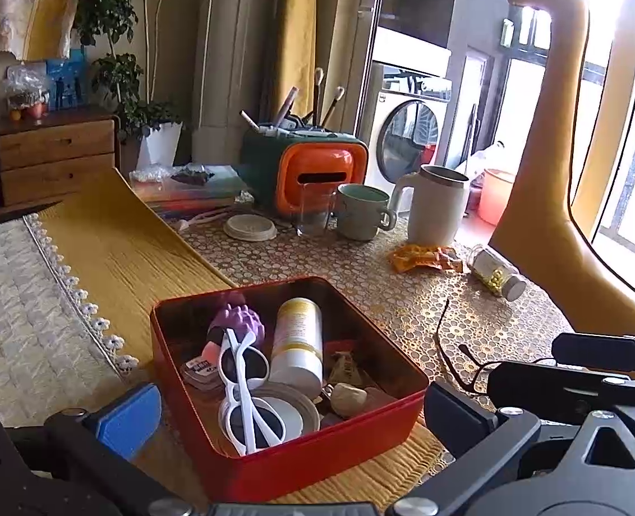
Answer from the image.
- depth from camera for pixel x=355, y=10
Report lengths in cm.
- 155.1 cm
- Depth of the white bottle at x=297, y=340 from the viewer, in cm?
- 34.8 cm
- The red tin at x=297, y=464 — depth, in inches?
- 9.9 in
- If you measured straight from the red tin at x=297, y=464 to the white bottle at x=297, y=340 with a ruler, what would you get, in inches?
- 4.6 in
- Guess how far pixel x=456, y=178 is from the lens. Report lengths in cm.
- 68.1 cm
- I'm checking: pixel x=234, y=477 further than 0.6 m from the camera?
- Nope
